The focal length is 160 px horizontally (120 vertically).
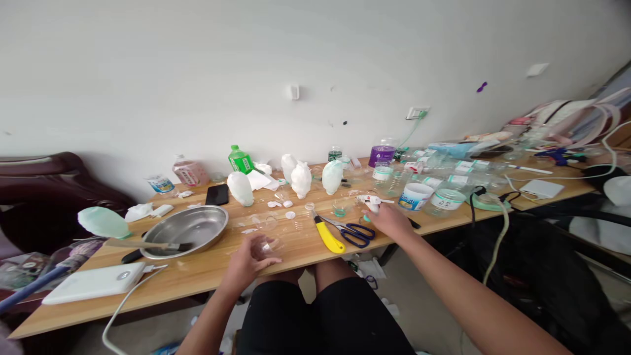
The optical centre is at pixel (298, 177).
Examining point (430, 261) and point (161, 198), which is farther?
point (161, 198)

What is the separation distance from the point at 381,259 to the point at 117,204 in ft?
4.566

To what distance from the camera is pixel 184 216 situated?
0.463m

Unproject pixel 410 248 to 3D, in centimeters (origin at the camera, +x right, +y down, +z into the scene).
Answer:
(21.7, 18.4, 30.4)

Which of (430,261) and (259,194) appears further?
(259,194)

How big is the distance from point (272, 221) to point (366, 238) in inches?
10.32

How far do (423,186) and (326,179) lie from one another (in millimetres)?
265

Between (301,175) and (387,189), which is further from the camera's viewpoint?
(387,189)

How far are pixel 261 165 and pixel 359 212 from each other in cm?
46.6

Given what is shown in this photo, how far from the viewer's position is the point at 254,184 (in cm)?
66.4

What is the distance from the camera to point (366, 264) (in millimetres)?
967

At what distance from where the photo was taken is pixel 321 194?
60.0 centimetres

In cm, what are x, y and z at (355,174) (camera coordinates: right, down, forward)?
(25.2, -1.8, 69.6)

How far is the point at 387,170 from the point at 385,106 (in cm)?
47.4

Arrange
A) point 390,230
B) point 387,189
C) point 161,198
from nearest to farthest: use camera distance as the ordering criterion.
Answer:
point 390,230 < point 387,189 < point 161,198

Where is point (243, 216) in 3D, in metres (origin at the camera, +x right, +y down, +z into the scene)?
(-0.184, 0.172, 0.518)

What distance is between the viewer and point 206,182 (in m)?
0.714

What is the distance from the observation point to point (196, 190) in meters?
0.684

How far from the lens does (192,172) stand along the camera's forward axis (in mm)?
642

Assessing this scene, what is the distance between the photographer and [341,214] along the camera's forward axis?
481 mm

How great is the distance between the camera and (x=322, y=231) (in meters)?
0.424

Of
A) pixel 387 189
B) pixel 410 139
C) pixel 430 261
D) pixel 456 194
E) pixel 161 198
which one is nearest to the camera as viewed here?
pixel 430 261

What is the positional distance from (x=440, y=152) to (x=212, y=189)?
120.3 cm
